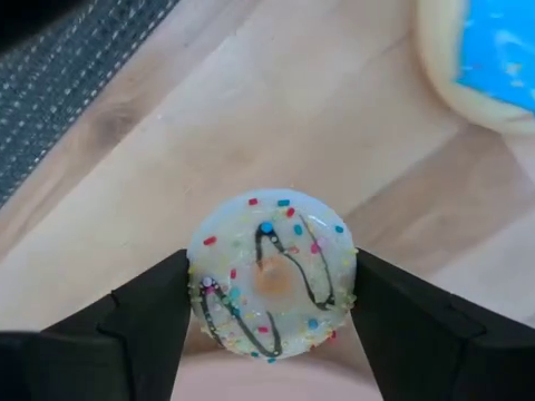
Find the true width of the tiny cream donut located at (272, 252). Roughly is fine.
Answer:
4 cm.
